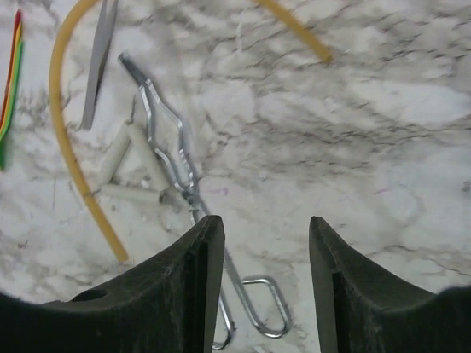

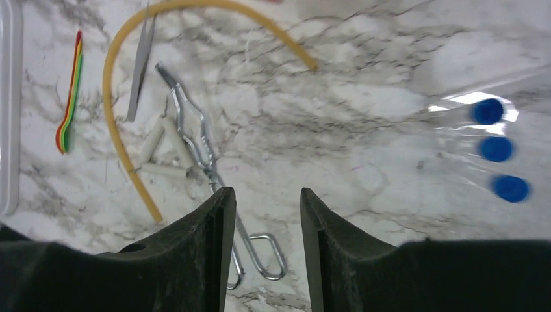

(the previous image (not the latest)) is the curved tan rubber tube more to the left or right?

left

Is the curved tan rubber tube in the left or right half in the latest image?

left

